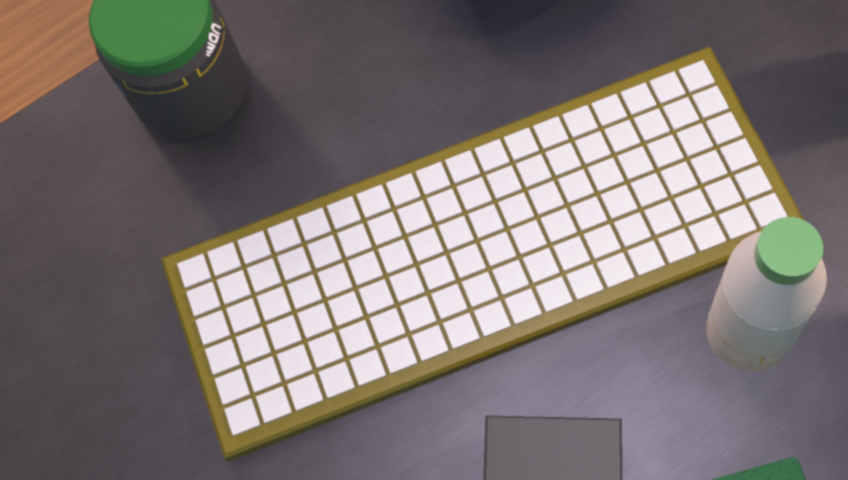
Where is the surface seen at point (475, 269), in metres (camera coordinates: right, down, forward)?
(0.030, 0.017, 0.733)

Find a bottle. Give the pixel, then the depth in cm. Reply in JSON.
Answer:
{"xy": [767, 295], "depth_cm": 61.6}

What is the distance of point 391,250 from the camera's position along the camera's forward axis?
29.21 inches

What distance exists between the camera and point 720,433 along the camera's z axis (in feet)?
2.304

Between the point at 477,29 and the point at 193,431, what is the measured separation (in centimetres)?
30.7

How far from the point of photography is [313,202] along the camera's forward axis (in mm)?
761

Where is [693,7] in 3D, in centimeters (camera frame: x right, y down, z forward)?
(17.0, -14.7, 80.1)

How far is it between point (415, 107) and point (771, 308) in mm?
273

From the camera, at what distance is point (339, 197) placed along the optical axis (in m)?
0.761

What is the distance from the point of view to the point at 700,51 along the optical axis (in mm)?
773

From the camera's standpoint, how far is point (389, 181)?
76.2 cm

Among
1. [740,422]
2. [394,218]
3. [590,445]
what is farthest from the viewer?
[394,218]

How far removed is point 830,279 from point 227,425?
0.355 m

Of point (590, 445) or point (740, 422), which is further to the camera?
point (740, 422)

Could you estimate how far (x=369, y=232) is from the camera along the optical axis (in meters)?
0.751

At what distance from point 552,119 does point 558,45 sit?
2.48 inches

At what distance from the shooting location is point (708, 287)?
0.733 meters

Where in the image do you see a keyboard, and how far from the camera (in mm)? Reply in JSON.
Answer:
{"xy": [472, 251], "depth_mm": 737}

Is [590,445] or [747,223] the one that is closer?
[590,445]
